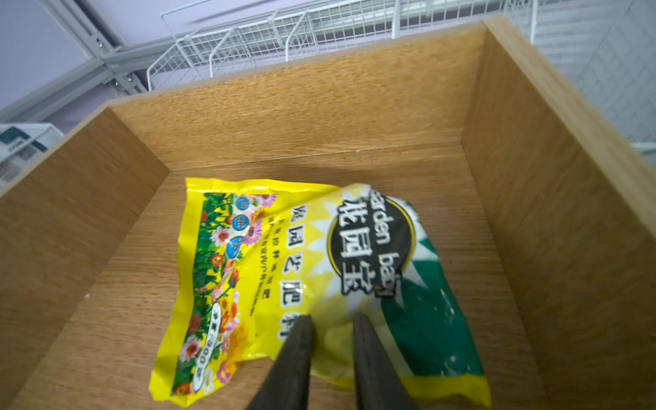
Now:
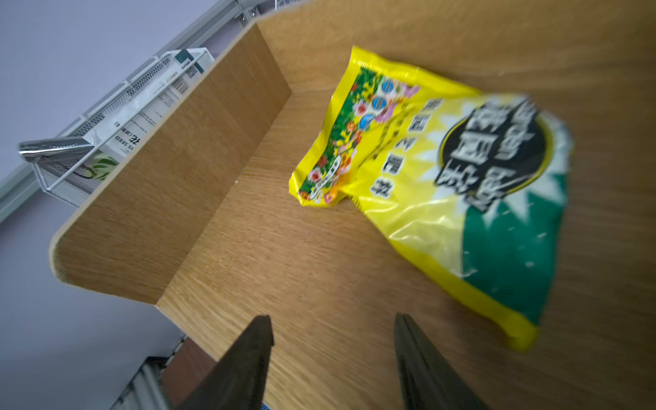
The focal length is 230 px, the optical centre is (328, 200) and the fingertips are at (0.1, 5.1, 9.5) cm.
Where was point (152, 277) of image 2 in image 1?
out of view
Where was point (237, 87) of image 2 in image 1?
[82, 179]
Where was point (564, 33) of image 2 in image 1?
[390, 124]
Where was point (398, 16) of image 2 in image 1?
[261, 107]
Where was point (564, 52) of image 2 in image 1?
[394, 136]
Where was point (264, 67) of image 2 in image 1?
[126, 151]
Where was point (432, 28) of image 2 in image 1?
[293, 118]
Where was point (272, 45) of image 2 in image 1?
[134, 128]
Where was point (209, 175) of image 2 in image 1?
[36, 301]
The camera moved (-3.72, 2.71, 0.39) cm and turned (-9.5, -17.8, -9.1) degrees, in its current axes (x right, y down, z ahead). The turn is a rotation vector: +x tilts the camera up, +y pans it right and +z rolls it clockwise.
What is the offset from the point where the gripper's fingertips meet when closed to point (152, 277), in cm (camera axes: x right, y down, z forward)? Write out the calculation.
In image 1: out of view, so can't triangulate
Depth by eye: about 18.8 cm
Right of the camera: about -14.4 cm
Down from the camera: about 5.9 cm
Offset = (right, down, depth) - fingertips = (-14.4, 5.9, 18.8) - (0.1, 5.1, 9.5) = (-14.5, 0.8, 9.3) cm
Between the fingers? no
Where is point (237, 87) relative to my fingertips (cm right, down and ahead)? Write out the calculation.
In image 1: (82, 179)
Lens distortion: small, but non-square pixels can throw off triangulation
Depth by eye: about 22.4 cm
Right of the camera: about -8.9 cm
Down from the camera: about -10.3 cm
Offset = (right, down, depth) - fingertips = (-8.9, -10.3, 22.4) - (0.1, 5.1, 9.5) = (-9.0, -15.4, 12.9) cm
Between the fingers? no
